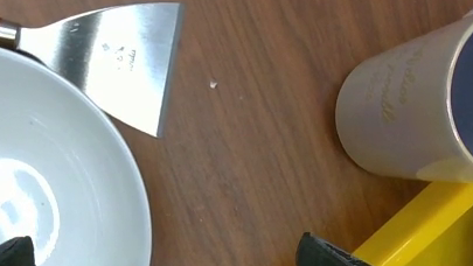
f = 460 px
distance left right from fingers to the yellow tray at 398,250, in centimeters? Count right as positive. +13.4
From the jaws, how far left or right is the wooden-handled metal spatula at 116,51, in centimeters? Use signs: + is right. -3.3
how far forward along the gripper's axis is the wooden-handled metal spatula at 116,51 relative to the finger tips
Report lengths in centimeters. 17.9
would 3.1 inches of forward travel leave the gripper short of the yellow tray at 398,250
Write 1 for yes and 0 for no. 0
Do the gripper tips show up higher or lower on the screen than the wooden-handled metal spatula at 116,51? lower
